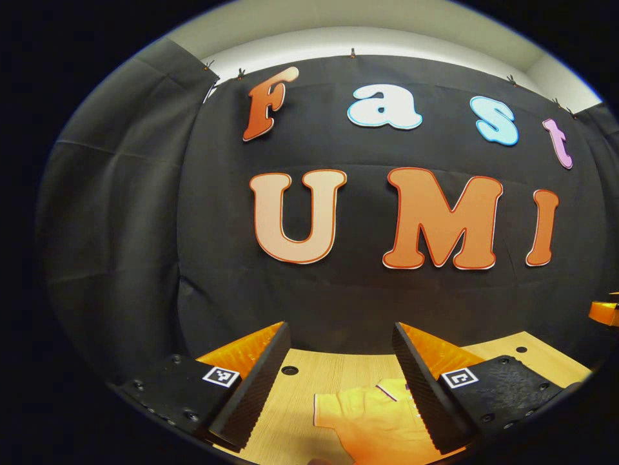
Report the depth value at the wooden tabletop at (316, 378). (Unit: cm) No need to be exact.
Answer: Approximately 50 cm
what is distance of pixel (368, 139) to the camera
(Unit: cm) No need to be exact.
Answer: Approximately 54 cm
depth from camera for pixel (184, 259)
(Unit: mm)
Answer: Approximately 644 mm
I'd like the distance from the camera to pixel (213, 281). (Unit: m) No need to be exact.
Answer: Approximately 0.67 m
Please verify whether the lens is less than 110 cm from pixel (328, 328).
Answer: Yes
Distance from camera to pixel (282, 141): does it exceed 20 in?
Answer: Yes
